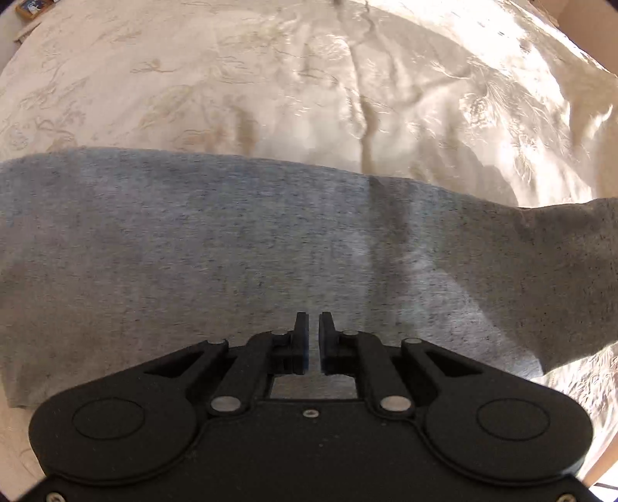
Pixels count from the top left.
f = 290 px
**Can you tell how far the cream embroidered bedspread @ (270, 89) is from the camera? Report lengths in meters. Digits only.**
0.239

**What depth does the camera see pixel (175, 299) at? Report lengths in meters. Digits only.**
0.181

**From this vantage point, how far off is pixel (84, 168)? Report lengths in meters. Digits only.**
0.198

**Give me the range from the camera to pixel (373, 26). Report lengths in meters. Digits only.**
0.294

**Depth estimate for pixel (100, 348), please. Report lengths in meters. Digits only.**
0.164

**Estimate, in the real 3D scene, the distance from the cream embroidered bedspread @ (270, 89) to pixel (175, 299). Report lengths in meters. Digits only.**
0.202

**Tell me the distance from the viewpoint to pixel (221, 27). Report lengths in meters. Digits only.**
0.276

